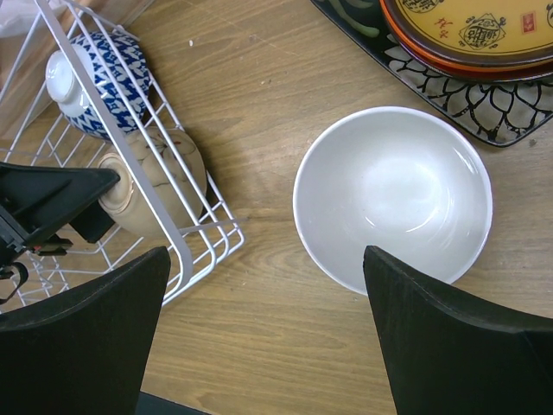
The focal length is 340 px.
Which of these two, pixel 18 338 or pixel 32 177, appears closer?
pixel 18 338

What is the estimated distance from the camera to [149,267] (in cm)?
12.8

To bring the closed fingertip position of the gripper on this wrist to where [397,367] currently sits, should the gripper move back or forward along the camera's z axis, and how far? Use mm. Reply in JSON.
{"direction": "back", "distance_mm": 42}

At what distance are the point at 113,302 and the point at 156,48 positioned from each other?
336 millimetres

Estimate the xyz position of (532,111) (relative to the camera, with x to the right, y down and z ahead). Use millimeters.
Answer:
(145, -56, 192)

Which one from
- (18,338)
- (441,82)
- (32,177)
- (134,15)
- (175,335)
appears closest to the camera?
(18,338)

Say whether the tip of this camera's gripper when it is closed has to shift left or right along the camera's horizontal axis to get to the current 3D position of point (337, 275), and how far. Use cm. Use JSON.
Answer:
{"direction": "right", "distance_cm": 4.4}

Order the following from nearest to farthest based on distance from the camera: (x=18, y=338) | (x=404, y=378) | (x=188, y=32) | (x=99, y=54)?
(x=18, y=338) → (x=404, y=378) → (x=99, y=54) → (x=188, y=32)

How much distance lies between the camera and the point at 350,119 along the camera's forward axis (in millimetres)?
203

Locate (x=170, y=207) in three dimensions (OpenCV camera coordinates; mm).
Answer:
(-90, -2, 280)

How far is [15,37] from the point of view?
33.4cm

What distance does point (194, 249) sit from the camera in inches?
14.51

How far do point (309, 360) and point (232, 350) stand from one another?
92 mm

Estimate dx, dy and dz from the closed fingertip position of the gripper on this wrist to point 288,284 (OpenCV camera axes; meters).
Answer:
(0.015, 0.050, 0.167)

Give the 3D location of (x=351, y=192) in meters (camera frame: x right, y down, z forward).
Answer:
(0.053, -0.013, 0.251)

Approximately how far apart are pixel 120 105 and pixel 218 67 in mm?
103

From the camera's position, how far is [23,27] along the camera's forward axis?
326 millimetres

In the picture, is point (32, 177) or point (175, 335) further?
point (175, 335)

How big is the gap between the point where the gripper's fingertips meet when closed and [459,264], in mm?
114

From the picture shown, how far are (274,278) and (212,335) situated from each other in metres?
0.111

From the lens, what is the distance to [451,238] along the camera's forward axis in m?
0.209

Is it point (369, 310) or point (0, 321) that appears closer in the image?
point (0, 321)

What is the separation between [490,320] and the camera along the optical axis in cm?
6.7

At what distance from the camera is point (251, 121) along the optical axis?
313 millimetres

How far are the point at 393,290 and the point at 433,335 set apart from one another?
0.028 meters

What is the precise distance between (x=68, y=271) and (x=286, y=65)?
0.430 meters

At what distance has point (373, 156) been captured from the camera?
0.798 feet
